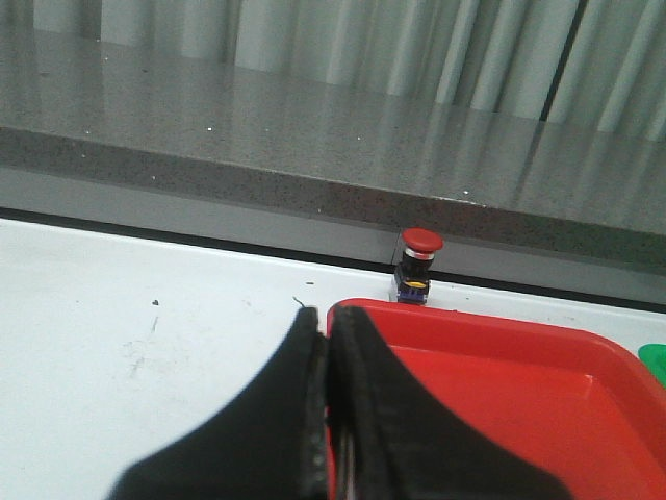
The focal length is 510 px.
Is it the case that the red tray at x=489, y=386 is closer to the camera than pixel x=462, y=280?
yes
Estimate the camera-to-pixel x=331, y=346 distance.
about 4.5 inches
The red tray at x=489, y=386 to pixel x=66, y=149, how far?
about 17.5 inches
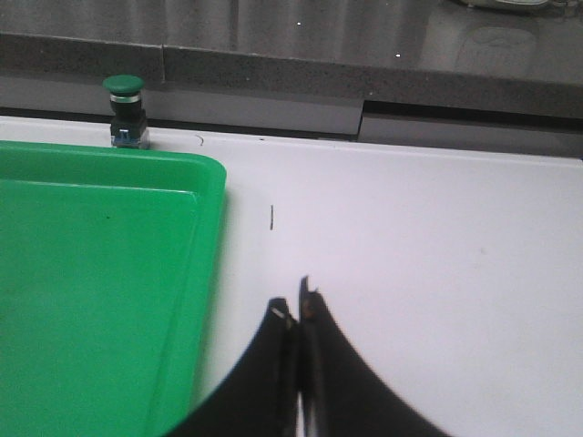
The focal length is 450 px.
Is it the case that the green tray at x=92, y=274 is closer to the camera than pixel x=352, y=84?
yes
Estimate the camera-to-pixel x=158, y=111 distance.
about 20.6 inches
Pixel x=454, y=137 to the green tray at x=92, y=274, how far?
about 17.0 inches
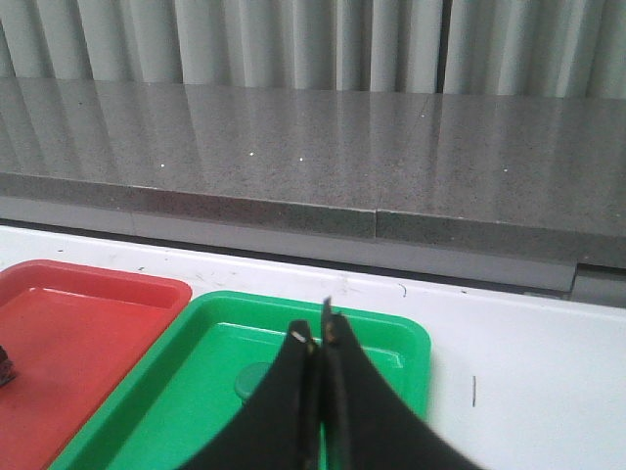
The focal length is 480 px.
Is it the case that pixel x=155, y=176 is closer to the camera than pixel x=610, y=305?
no
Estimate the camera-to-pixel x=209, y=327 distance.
about 21.0 inches
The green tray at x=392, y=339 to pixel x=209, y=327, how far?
about 7.8 inches
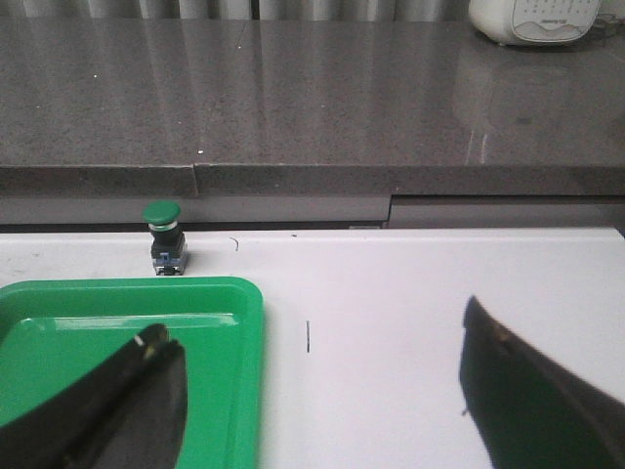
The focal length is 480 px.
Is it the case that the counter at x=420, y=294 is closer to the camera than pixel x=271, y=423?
no
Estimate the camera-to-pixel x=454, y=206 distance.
about 23.0 inches
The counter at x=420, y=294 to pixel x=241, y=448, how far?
about 9.7 inches
